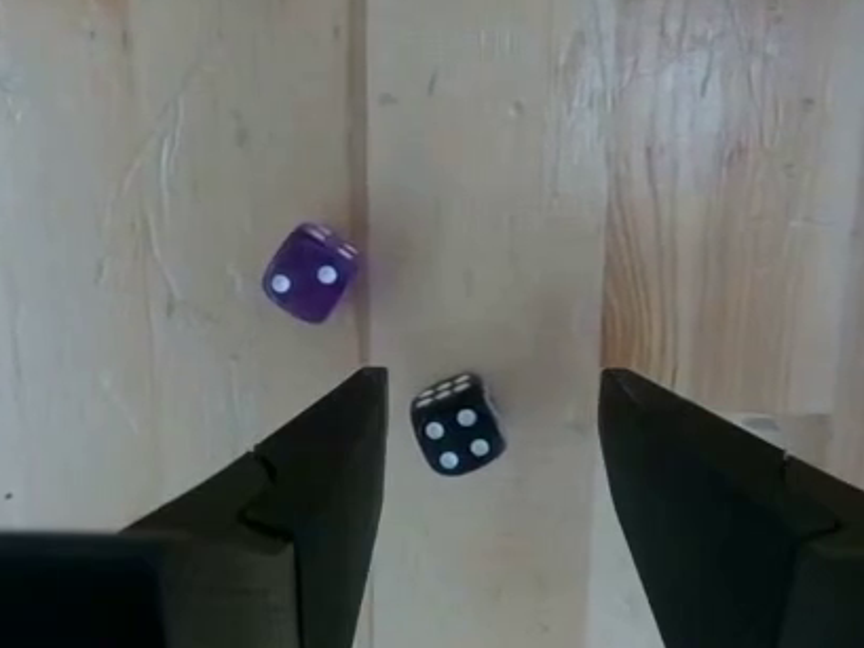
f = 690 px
If the arm was aimed at the tiny black die at column 457, row 423 but stopped at the tiny purple die at column 313, row 275, on which side of its target did it miss, left or right?
A. right B. left
B
If every pixel's x is replaced by image width minus x, does the tiny purple die at column 313, row 275 then sit to the right or left of the tiny black die at column 457, row 423?
A. right B. left
A
If rows were numbered upward starting from the bottom edge, which of the tiny black die at column 457, row 423 or the tiny purple die at column 313, row 275 would be in a lower-numbered row?
A. the tiny black die B. the tiny purple die
A
